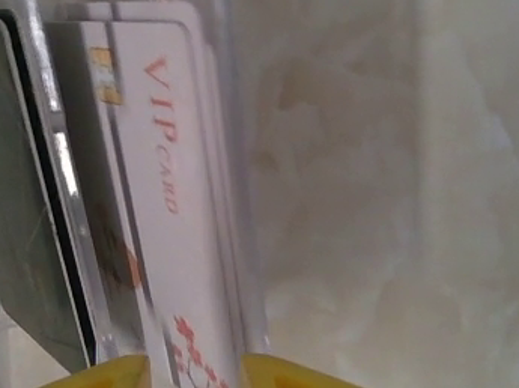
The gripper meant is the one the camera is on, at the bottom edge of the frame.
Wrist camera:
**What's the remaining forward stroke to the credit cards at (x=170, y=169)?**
3.0 centimetres

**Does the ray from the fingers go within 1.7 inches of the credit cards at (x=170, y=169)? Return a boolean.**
true

